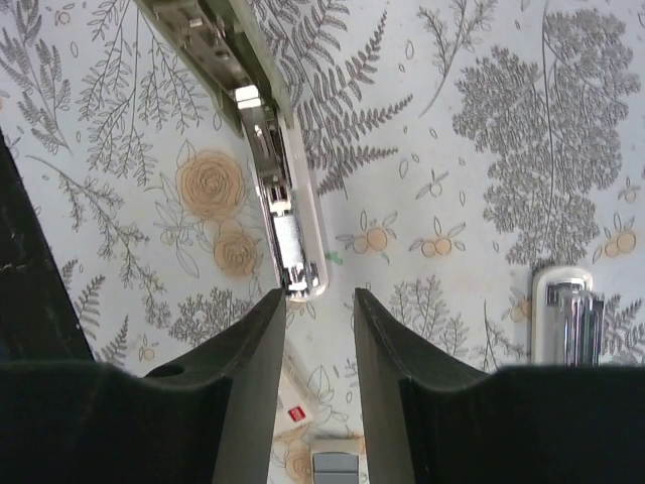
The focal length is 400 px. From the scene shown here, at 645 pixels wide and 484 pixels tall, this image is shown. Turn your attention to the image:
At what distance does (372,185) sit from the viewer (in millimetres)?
217

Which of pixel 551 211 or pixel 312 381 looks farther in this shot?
pixel 312 381

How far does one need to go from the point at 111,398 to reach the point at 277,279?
191mm

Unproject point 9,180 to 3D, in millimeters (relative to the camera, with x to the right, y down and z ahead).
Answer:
(-191, -40, 239)

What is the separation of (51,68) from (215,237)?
0.13 meters

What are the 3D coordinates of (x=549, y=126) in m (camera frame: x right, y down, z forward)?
(0.117, -0.062, 0.202)

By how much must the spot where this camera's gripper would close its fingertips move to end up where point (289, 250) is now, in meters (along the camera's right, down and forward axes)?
(-0.016, -0.017, 0.054)

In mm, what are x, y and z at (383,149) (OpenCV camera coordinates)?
(33, -52, 213)

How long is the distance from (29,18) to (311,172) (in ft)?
0.58

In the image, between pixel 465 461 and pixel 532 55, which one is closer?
pixel 465 461

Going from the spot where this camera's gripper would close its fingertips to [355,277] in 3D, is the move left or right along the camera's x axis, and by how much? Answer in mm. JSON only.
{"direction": "right", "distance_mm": 20}

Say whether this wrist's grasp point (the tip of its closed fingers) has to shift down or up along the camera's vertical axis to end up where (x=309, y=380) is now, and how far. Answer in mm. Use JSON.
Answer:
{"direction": "down", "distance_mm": 64}

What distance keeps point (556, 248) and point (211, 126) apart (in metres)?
0.20

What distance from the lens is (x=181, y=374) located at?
0.07m

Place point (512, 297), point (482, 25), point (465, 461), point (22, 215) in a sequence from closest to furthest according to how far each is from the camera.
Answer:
1. point (465, 461)
2. point (482, 25)
3. point (512, 297)
4. point (22, 215)

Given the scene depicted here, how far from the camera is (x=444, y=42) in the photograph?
0.20m

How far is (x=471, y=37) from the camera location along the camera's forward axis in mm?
198

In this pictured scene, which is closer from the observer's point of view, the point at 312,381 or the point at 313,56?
the point at 313,56

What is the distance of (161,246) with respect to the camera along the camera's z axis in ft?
0.78

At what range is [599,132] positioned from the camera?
0.20 meters

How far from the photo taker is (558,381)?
0.03 m

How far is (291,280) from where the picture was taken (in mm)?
209

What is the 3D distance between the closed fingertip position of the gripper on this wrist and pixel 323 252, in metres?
0.07

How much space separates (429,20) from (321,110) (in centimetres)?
7.0

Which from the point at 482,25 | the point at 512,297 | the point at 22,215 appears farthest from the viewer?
the point at 22,215

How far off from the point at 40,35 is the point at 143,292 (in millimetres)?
155

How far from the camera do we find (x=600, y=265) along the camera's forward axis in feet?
0.70
